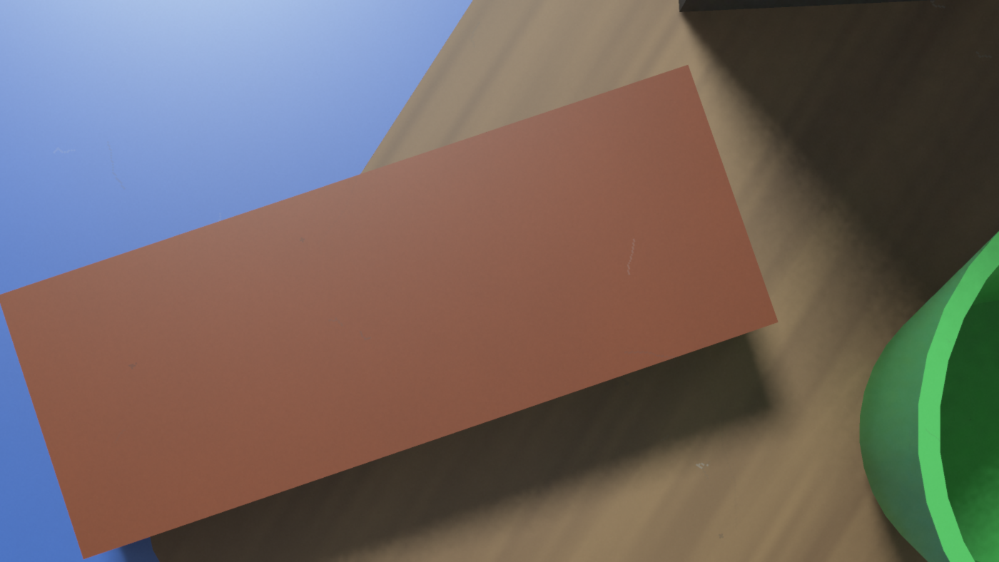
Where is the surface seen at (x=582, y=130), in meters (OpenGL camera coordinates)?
(0.014, 0.025, -0.333)

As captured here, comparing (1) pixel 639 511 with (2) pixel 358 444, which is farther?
(1) pixel 639 511

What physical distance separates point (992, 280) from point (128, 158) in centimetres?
15.7

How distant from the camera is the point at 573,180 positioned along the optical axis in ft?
1.091

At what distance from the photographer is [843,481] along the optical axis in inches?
14.40

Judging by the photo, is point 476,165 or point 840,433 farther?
point 840,433

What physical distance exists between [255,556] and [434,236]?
0.073 m

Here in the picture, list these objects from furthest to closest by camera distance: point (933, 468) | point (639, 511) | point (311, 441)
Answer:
point (639, 511), point (311, 441), point (933, 468)

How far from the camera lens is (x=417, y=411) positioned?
329 mm

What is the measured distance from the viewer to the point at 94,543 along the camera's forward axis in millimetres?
326

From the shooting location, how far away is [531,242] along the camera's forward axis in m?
0.332

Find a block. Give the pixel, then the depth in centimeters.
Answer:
(385, 311), 33.0 centimeters

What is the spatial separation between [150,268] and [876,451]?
0.125 m

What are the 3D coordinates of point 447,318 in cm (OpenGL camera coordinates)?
(-0.9, -0.6, -33.0)

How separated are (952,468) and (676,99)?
3.48 inches

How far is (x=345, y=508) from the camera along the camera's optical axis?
36.3 centimetres

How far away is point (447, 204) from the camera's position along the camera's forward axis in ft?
1.088

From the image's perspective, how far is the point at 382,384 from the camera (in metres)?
0.329
